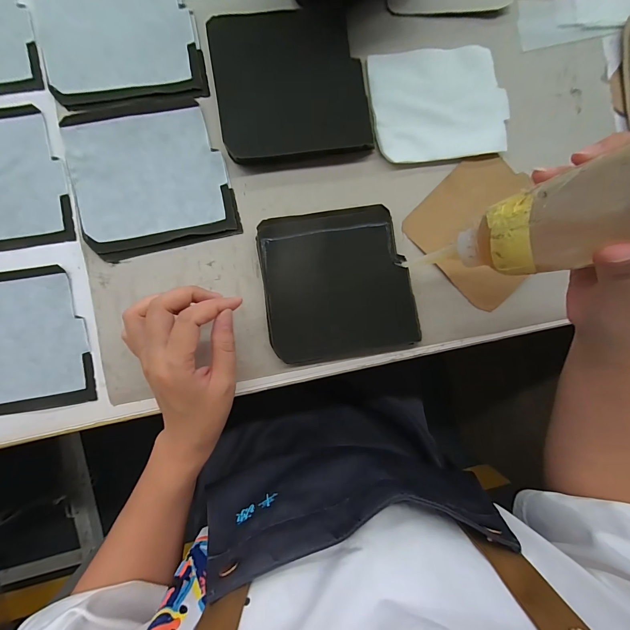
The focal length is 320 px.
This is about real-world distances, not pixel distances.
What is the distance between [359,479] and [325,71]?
1.218 ft

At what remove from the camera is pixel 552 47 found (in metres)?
0.322

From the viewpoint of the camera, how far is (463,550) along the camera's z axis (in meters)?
0.222

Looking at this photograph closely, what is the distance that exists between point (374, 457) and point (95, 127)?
404 mm

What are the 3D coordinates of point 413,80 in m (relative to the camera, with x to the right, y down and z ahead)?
(0.097, -0.230, 0.311)

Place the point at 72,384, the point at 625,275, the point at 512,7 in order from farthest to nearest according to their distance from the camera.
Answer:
1. the point at 512,7
2. the point at 72,384
3. the point at 625,275

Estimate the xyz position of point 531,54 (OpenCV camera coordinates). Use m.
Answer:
(0.220, -0.264, 0.321)

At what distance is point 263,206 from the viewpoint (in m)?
0.307

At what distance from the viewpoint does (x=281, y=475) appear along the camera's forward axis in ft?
1.013

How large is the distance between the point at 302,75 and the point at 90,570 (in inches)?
19.34

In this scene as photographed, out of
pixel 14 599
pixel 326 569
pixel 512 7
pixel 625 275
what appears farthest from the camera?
pixel 14 599

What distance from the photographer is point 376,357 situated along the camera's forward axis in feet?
1.029

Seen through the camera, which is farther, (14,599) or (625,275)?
(14,599)

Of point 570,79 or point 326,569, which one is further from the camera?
point 570,79

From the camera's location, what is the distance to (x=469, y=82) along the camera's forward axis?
313 millimetres

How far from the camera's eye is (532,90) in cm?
32.1

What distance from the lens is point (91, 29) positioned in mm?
292

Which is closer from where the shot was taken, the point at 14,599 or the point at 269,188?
the point at 269,188

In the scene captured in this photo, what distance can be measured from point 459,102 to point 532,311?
8.64 inches

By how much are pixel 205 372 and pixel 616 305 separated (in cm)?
29.0

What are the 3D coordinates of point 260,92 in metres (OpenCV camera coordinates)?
(-0.050, -0.203, 0.290)

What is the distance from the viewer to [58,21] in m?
0.292

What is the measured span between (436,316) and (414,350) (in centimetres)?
4.1
